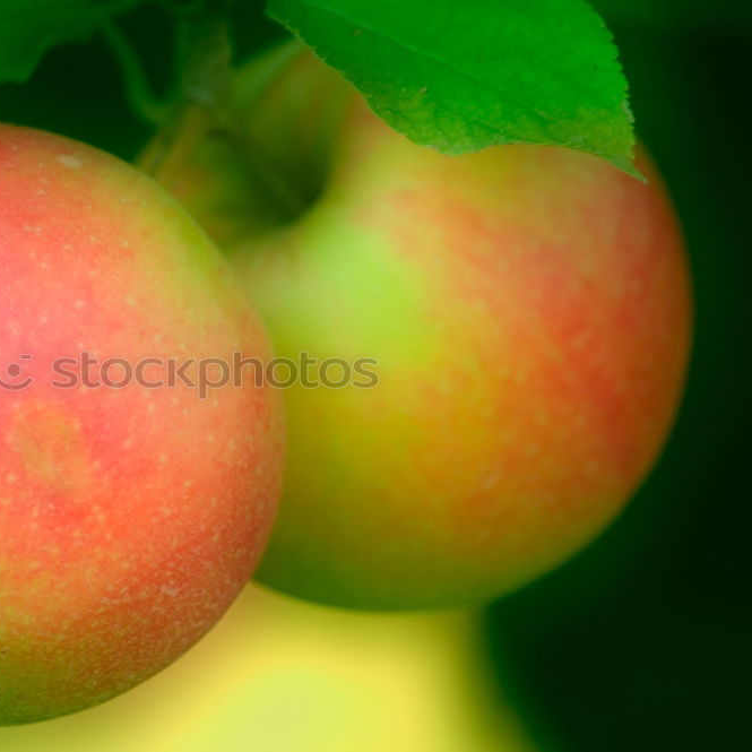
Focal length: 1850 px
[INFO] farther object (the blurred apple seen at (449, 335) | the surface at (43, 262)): blurred apple seen at (449, 335)
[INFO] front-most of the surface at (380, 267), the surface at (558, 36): surface at (558, 36)
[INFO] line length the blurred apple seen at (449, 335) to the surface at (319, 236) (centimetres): 2
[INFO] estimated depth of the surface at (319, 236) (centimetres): 26
